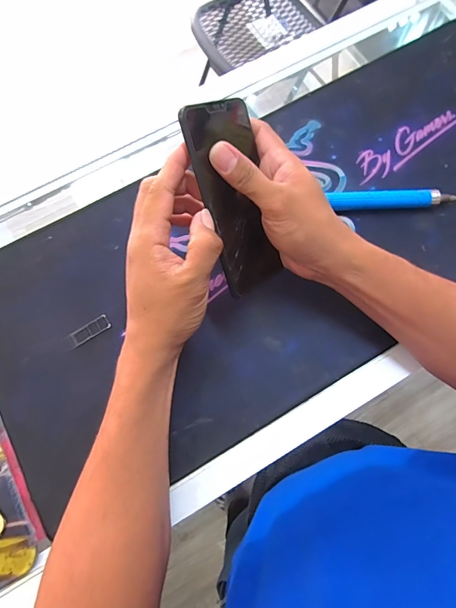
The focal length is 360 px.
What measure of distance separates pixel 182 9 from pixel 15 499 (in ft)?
7.53

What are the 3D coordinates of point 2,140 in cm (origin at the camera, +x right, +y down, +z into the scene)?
(-107.7, -78.1, 173.5)

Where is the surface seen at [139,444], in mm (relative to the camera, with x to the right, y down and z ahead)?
(-68, 108, 279)

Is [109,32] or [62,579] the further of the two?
[109,32]

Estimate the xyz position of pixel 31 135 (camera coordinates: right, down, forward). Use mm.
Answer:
(-948, -813, 1750)

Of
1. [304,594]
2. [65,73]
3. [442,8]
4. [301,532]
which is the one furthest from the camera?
[65,73]

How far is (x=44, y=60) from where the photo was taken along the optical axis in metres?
1.90

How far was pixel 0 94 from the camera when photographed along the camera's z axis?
1.84 metres

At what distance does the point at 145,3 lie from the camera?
2003 millimetres

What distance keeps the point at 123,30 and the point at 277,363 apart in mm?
2265

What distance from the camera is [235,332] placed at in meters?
0.36

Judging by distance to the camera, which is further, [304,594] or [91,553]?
[91,553]

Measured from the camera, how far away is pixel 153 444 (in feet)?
0.94

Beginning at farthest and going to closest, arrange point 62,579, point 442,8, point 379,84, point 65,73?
point 65,73
point 442,8
point 379,84
point 62,579

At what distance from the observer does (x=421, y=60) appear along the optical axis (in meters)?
0.44

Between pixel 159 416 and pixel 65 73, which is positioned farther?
pixel 65 73

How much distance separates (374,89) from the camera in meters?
0.43

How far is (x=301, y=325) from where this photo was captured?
1.161 feet

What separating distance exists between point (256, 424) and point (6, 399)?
24.0 cm

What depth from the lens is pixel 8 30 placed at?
6.700 feet

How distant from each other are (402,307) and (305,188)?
127 millimetres

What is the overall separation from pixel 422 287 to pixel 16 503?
0.39 meters

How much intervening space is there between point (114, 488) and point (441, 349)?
28.0 cm
